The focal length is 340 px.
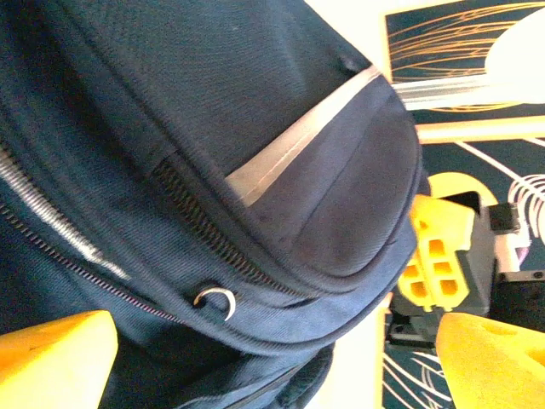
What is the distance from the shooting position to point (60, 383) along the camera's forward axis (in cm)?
7.1

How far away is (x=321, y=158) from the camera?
158mm

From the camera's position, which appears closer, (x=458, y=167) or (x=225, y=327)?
(x=225, y=327)

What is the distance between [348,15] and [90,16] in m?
0.517

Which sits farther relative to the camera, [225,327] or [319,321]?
[319,321]

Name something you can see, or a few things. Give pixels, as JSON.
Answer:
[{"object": "metal zipper ring", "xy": [215, 300]}]

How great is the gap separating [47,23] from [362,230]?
0.136 metres

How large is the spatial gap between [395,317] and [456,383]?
0.166 metres

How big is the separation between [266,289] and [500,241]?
8.61 inches

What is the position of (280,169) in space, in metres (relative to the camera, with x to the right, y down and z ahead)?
(0.004, -0.016, 0.142)

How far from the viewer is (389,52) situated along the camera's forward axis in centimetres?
60.8

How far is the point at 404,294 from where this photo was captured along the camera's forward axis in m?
0.212

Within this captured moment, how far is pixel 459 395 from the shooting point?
3.35 inches

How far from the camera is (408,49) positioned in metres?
0.597

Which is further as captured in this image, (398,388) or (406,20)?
(398,388)

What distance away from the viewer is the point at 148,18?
0.120 m

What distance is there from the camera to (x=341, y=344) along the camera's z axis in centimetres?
68.3

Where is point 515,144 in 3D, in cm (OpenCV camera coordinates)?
(47.1, -12.0, 64.2)
